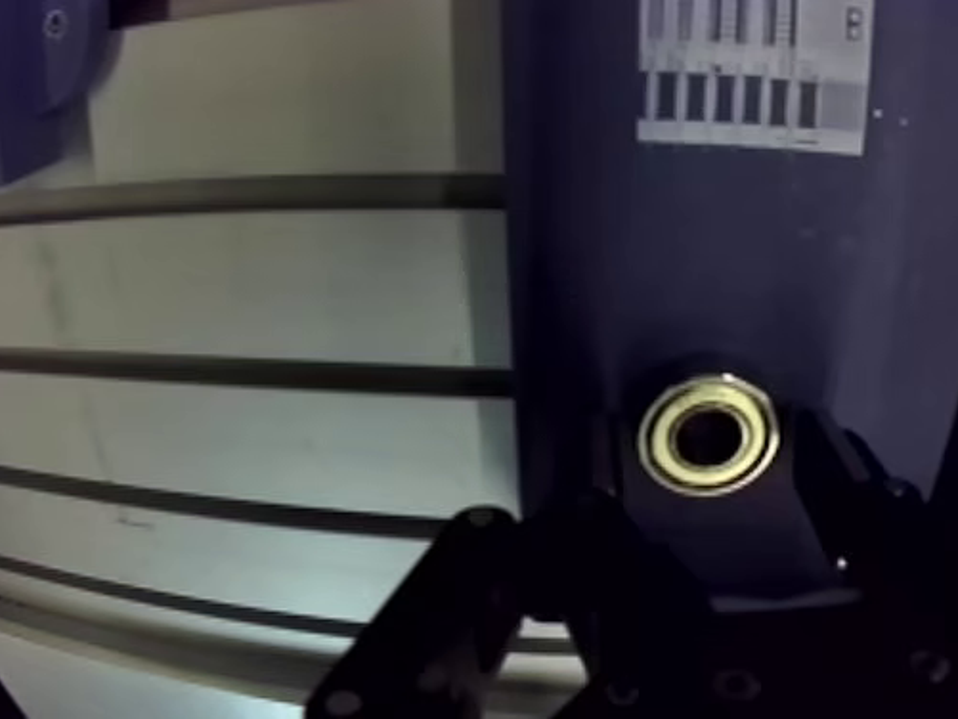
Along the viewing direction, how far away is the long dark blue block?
Roughly 161 mm from the viewpoint.

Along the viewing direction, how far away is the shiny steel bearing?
Roughly 173 mm from the viewpoint.

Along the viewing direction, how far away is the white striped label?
Roughly 143 mm from the viewpoint.

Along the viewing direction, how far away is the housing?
Roughly 130 mm from the viewpoint.

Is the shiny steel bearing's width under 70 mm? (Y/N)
Y.

